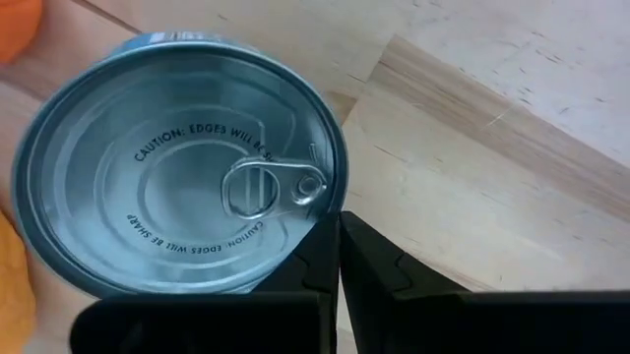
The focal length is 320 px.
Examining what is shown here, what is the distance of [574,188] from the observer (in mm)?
130

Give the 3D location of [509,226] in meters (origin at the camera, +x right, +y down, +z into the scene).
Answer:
(0.085, 0.023, 0.138)

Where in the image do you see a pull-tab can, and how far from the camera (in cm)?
[183, 165], 12.1 cm

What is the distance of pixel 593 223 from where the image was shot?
135mm

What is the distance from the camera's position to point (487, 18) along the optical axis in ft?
0.363

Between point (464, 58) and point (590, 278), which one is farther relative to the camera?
point (590, 278)

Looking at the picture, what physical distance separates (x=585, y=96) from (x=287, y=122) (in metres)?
0.111

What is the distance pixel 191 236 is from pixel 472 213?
117 mm

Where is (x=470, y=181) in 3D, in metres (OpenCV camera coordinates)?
(0.065, 0.003, 0.132)

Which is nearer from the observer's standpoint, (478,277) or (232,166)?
(232,166)

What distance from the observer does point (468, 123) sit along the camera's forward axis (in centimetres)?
12.4

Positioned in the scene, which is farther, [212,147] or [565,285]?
[565,285]

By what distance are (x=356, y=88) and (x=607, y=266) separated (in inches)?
5.45

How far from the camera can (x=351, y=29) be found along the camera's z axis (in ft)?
0.376

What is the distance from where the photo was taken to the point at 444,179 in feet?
0.433

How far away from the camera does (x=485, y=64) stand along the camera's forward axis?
0.116 metres

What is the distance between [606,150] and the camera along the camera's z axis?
0.407 feet

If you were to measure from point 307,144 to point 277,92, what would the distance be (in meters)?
0.022
